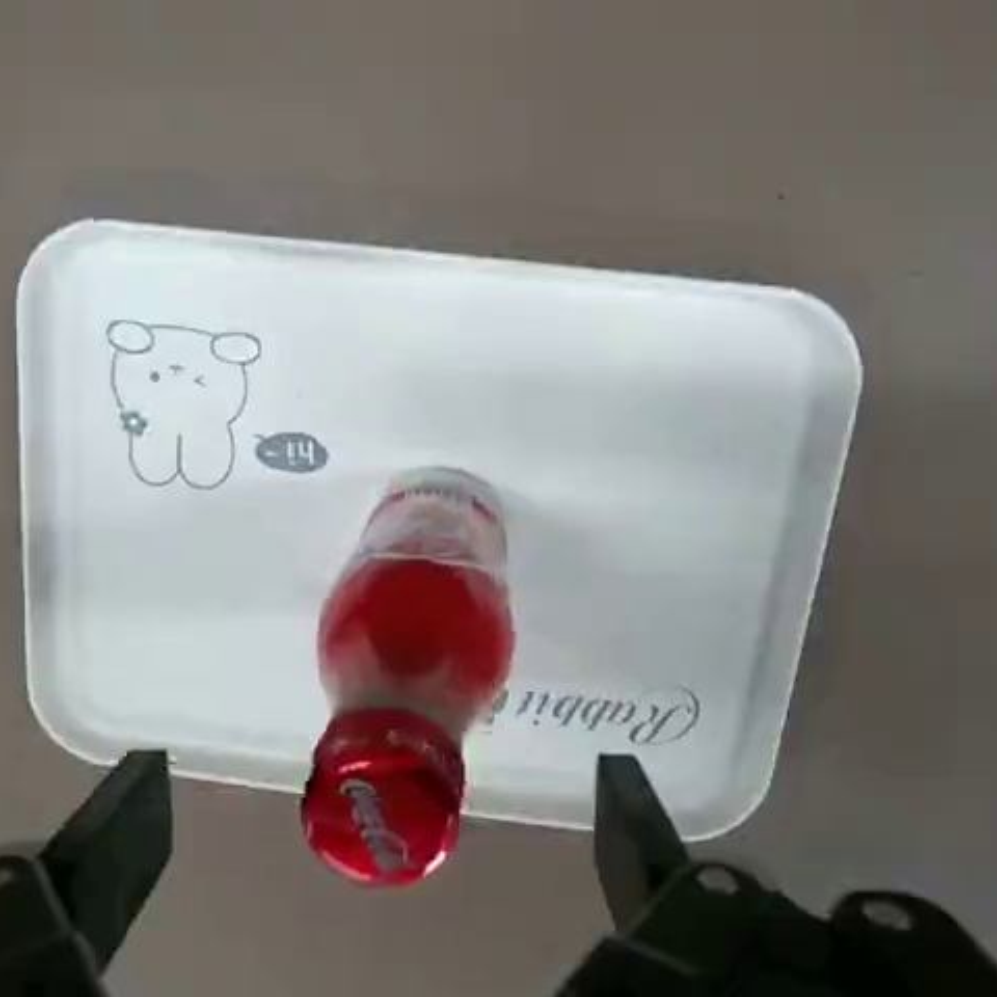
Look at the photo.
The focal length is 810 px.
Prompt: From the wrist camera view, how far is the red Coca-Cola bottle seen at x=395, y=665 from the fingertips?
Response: I estimate 2.2 centimeters.

